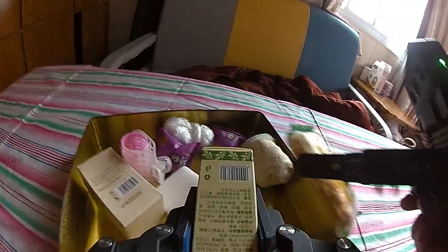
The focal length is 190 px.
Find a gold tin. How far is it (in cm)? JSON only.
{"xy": [174, 114], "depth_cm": 27.6}
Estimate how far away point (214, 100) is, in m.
0.416
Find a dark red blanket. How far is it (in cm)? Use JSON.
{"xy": [287, 85], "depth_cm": 79.1}
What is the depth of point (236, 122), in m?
0.315
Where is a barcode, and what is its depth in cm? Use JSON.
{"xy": [227, 170], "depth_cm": 10.7}
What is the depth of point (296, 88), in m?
0.777
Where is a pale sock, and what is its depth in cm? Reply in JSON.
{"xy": [272, 158], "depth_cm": 24.6}
